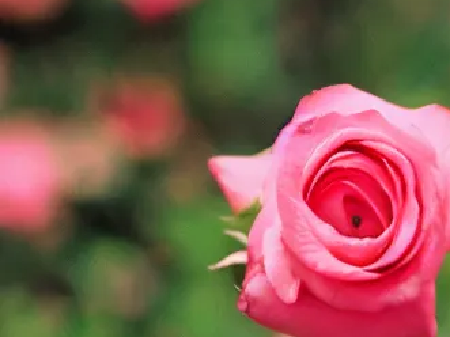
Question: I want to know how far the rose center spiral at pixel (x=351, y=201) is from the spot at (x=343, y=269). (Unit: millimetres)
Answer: about 35 mm

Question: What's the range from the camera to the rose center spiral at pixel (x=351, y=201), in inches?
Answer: about 19.8 in

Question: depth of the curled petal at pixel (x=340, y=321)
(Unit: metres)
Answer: about 0.479 m

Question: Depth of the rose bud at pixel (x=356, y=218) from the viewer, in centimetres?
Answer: about 50.5 cm

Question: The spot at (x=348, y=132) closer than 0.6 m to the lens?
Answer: yep

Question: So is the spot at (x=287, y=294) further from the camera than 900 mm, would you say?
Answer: nope

